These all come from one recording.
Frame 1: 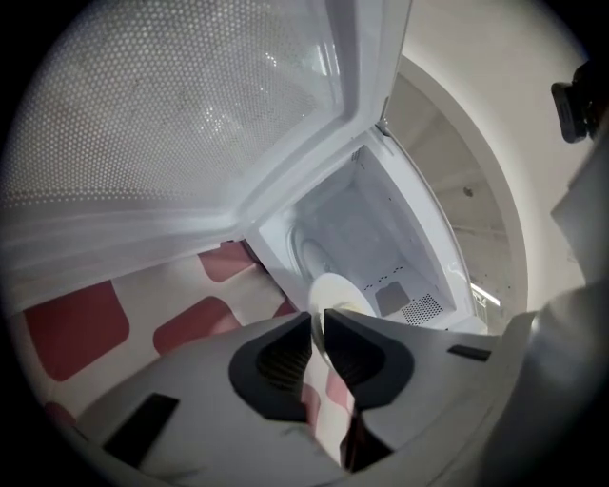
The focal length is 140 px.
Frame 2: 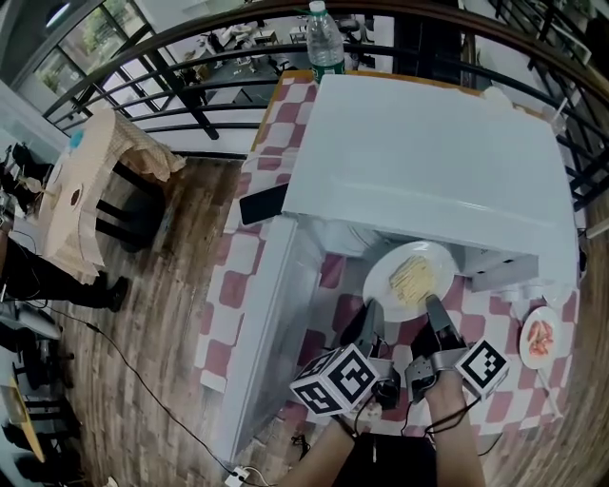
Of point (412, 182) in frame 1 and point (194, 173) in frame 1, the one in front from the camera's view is point (194, 173) in frame 1.
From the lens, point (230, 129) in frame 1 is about 6.2 cm away.
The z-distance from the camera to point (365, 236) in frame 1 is 40.9 cm.
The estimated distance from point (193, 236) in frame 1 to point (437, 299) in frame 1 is 36.8 cm.
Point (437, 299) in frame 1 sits 20.0 cm from the camera.
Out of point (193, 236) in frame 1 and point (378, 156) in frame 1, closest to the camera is point (193, 236) in frame 1.
